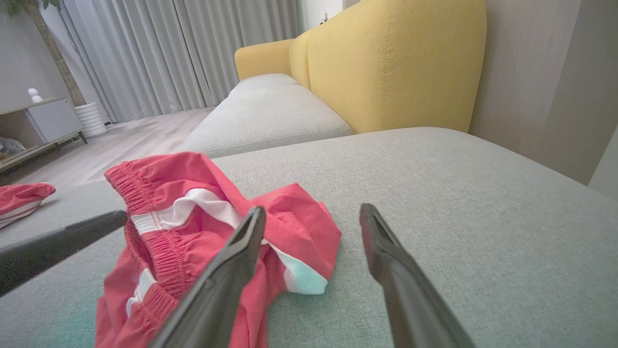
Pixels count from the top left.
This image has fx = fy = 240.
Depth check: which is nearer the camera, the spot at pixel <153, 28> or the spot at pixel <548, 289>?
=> The spot at pixel <548, 289>.
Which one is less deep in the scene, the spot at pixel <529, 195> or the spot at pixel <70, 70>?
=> The spot at pixel <529, 195>.
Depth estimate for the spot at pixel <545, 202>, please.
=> Approx. 26.4 cm.
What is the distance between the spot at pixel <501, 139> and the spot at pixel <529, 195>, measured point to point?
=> Approx. 47.4 cm.
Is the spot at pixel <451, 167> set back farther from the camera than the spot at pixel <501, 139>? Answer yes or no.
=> No.
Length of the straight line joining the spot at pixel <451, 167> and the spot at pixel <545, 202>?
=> Approx. 11.4 cm.
